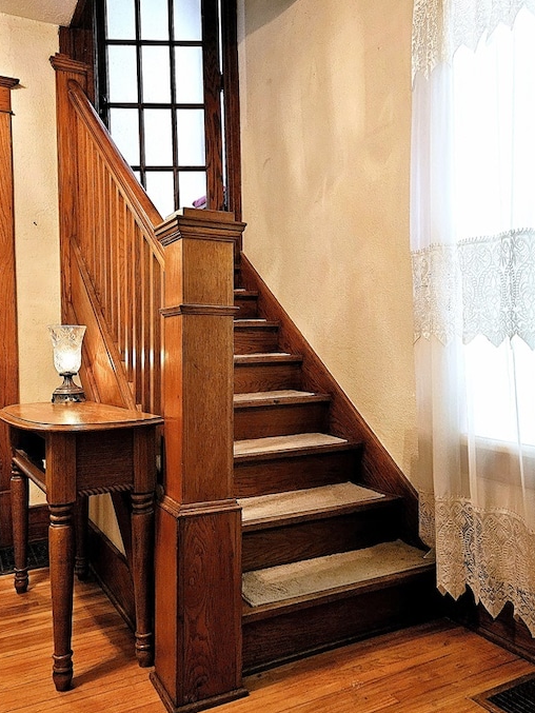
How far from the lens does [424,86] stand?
2.15 m

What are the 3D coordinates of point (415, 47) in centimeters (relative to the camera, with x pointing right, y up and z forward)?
(51, 107, 220)

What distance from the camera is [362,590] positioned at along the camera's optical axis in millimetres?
2168

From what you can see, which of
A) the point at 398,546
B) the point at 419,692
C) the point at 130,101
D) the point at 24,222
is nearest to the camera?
the point at 419,692

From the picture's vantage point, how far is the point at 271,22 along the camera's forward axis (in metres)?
3.48

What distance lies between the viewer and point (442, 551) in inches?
82.8

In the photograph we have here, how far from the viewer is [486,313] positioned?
1.96 metres

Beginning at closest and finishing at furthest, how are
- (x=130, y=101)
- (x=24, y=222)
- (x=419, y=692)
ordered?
(x=419, y=692), (x=24, y=222), (x=130, y=101)

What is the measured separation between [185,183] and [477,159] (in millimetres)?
2296

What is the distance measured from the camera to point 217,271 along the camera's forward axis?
6.03 ft

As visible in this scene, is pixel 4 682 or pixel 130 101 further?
pixel 130 101

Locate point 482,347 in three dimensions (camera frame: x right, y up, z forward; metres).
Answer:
(0.67, 0.03, 2.00)

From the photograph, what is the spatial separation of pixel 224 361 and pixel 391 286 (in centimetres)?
100

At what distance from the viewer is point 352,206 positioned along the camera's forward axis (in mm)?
2831

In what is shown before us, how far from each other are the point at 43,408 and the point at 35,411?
108 millimetres

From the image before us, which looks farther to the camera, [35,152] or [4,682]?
[35,152]

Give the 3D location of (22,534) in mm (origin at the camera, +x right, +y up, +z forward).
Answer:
(-1011, -734, 2658)

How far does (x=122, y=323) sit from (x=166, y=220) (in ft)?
2.37

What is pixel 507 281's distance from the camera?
6.22 feet

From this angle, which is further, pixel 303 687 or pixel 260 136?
pixel 260 136

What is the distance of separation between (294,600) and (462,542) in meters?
0.57

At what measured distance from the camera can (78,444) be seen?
1.93 metres

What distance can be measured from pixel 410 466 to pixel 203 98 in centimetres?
263
